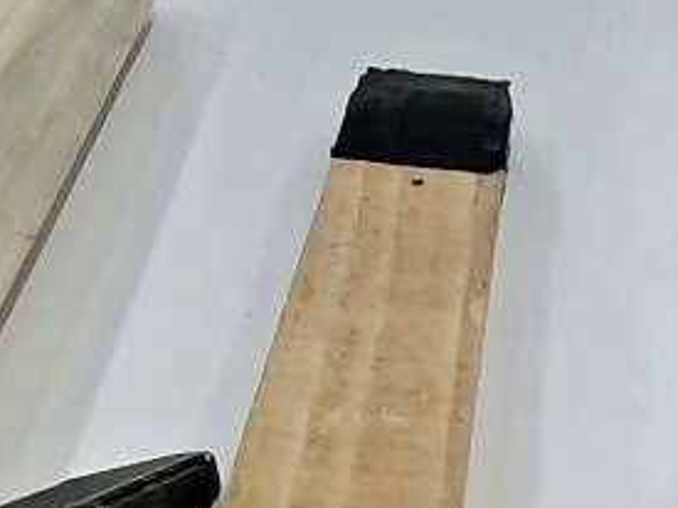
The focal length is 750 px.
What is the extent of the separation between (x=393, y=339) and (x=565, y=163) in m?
0.061

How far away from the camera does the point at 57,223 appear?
0.480 ft

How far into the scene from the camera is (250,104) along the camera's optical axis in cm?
16.3

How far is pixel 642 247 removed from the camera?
0.125m

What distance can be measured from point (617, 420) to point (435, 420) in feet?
0.107

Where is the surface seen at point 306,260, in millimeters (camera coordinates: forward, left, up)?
(110, 4, -1)

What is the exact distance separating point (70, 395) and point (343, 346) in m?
0.046

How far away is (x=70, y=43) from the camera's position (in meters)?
0.152

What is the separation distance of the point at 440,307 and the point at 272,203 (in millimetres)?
51

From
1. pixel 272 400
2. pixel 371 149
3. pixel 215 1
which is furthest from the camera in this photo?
pixel 215 1

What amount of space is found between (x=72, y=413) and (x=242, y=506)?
0.043 meters

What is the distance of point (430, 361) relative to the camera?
0.095 metres

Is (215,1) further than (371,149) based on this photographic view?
Yes

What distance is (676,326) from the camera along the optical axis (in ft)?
0.370

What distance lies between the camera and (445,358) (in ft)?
0.312

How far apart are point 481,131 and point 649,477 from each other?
0.060 m

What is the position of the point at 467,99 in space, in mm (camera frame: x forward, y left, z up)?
(130, -21, 25)

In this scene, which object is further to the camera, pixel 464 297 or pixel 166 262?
pixel 166 262

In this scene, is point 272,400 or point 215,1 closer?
point 272,400

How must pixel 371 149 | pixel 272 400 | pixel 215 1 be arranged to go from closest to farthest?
pixel 272 400 → pixel 371 149 → pixel 215 1

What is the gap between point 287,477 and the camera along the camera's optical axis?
8.7cm

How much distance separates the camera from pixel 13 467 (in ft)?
0.368

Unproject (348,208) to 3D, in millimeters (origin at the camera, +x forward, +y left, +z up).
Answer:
(116, -2, 6)
